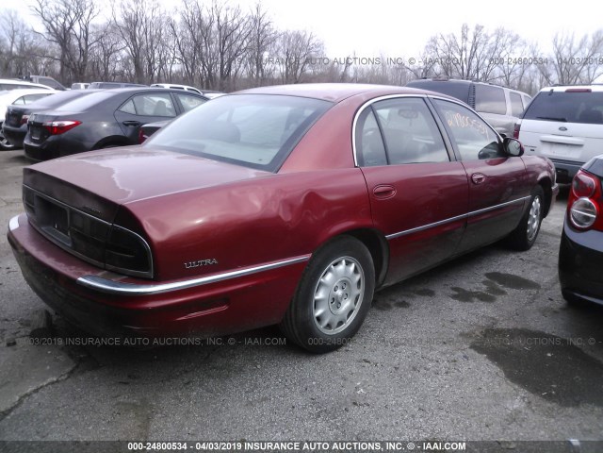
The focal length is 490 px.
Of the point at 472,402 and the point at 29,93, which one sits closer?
the point at 472,402

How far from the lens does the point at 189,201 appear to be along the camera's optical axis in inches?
86.4

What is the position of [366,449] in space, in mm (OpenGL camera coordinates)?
(289, -984, -2166)

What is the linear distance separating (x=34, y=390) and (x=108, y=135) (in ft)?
17.0

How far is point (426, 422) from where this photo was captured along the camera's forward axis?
2355 millimetres

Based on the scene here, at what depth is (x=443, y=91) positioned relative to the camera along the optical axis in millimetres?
9062

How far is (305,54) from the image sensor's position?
38.7 metres

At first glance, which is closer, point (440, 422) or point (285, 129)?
point (440, 422)

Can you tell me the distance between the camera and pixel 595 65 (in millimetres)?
31641

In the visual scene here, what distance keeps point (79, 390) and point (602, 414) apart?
263 cm

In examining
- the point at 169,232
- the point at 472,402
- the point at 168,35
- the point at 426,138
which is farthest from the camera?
the point at 168,35

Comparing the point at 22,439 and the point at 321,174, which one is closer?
the point at 22,439

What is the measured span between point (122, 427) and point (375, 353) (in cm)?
147

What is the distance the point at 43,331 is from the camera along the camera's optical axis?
9.80 feet

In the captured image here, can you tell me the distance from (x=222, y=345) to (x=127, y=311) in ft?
3.17

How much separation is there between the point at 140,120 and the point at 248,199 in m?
5.69

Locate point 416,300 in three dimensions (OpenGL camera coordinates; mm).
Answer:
(878, -563, -3732)

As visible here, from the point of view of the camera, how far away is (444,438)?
2252 mm

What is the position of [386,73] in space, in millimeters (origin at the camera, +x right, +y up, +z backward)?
(7360, 13215, -42344)

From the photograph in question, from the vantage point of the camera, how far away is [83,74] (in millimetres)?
47625

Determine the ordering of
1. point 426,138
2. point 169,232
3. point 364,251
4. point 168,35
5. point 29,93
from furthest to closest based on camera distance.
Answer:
1. point 168,35
2. point 29,93
3. point 426,138
4. point 364,251
5. point 169,232

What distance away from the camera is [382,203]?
299cm

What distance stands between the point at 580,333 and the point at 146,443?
2.85 m
